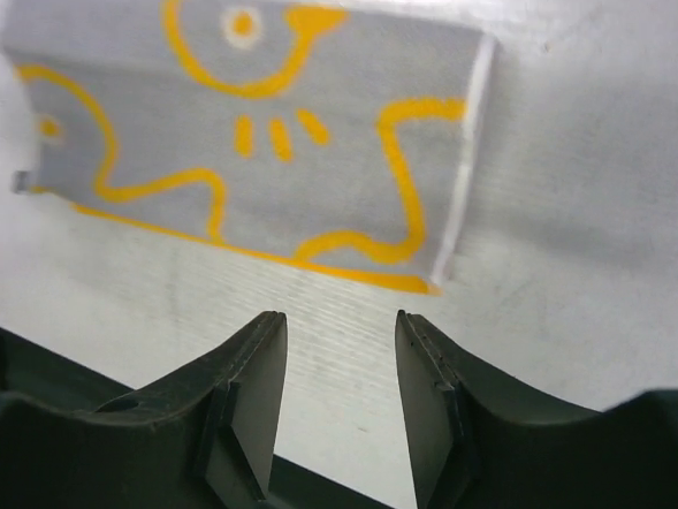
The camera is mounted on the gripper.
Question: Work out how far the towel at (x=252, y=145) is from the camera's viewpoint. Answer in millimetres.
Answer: about 238 millimetres

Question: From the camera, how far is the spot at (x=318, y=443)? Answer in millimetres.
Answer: about 303 millimetres

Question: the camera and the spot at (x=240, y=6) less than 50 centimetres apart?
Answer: yes

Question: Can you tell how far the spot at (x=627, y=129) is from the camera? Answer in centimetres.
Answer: about 17.9 centimetres

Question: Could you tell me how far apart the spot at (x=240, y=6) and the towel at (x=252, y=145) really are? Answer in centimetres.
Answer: about 6.5 centimetres

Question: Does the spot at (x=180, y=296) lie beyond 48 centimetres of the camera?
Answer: no

